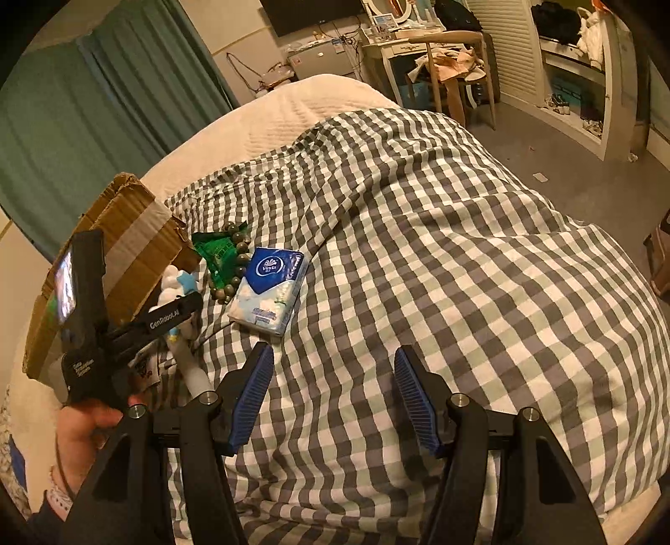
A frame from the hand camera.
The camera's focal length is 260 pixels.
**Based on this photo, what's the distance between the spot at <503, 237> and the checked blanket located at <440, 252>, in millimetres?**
Just about 50 mm.

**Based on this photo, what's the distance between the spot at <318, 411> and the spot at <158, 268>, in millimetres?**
Just about 234 mm.

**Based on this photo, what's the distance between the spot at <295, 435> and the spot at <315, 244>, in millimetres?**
Just about 163 mm.

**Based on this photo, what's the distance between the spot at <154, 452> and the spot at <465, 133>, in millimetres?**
Just about 418 mm.

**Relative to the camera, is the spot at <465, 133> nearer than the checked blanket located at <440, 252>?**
No.

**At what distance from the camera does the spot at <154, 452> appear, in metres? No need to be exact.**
That's 0.05 m.

